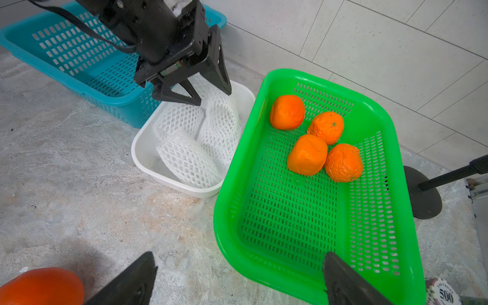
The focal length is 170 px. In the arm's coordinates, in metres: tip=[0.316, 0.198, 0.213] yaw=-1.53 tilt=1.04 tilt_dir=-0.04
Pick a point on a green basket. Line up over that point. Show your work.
Green basket: at (285, 216)
Going straight down, the gripper lands at: (219, 272)
Offset right in the picture ~ 0.115 m
Offset up in the picture ~ 0.083 m
Picture right, in the arm's axes = (cos(yaw), sin(yaw)) = (cos(-1.53), sin(-1.53)) = (0.041, -0.999)
Picture up, in the arm's axes = (-sin(yaw), cos(yaw)) = (0.999, 0.041)
Move = offset right * picture right + offset up * picture up = 0.115 * (0.041, -0.999) + 0.083 * (0.999, 0.041) = (0.088, -0.111) m
New position = tip + move = (0.316, 0.198) + (0.088, -0.111) = (0.404, 0.087) m
Distance to move = sqrt(0.088**2 + (-0.111)**2) = 0.142 m
Lined up to begin with (within 0.02 m)? 0.142 >= 0.02, so no
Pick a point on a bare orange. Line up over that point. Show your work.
Bare orange: at (326, 127)
Going straight down, the gripper lands at: (219, 272)
Offset right in the picture ~ 0.202 m
Offset up in the picture ~ 0.241 m
Picture right, in the arm's axes = (cos(yaw), sin(yaw)) = (cos(-1.53), sin(-1.53)) = (0.041, -0.999)
Picture up, in the arm's axes = (-sin(yaw), cos(yaw)) = (0.999, 0.041)
Move = offset right * picture right + offset up * picture up = 0.202 * (0.041, -0.999) + 0.241 * (0.999, 0.041) = (0.249, -0.192) m
New position = tip + move = (0.316, 0.198) + (0.249, -0.192) = (0.565, 0.006) m
Distance to move = sqrt(0.249**2 + (-0.192)**2) = 0.314 m
Lined up to begin with (within 0.02 m)? 0.314 >= 0.02, so no
